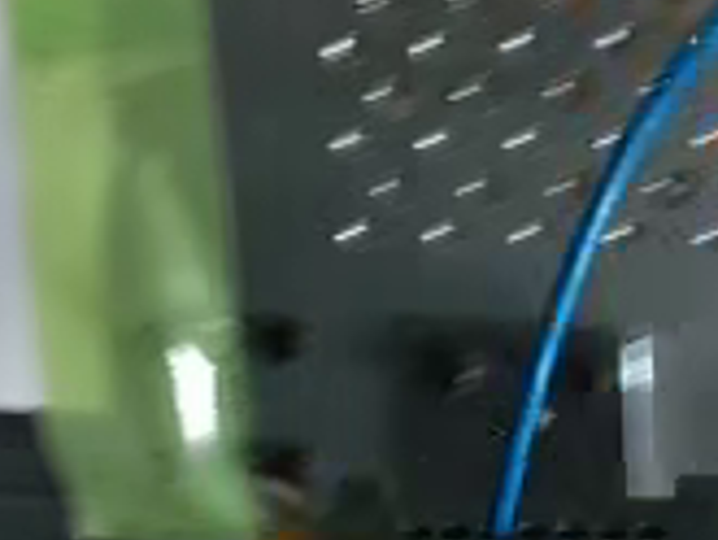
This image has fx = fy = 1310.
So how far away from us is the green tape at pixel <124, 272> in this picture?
0.313 metres
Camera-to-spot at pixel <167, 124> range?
0.308 metres
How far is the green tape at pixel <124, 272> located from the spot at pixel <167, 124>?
0.036 metres
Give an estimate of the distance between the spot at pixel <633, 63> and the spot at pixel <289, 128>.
0.078 metres
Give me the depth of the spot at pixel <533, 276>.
0.282 metres
